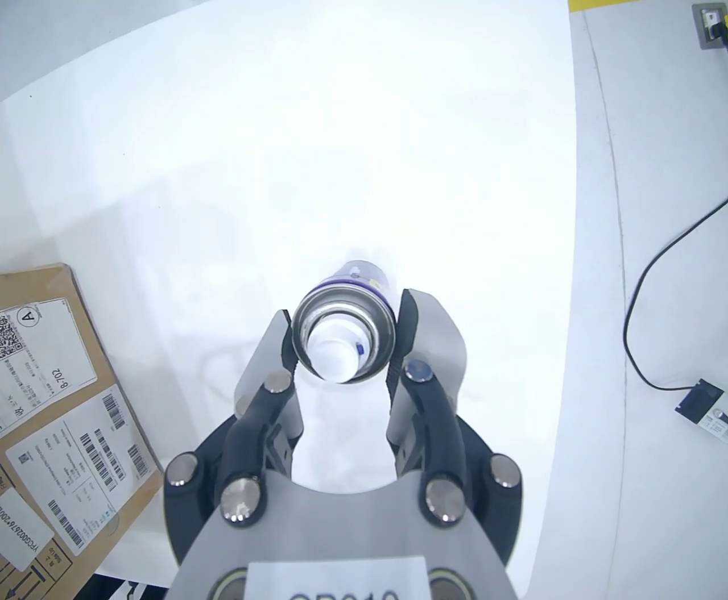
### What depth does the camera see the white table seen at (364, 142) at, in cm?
17.4 centimetres

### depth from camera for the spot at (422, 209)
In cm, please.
18.2 centimetres

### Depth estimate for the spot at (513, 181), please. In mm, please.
171 millimetres

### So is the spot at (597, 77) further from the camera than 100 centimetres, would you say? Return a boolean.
False

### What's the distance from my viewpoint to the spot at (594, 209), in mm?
653 millimetres

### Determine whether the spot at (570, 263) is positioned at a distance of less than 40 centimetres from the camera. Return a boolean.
True

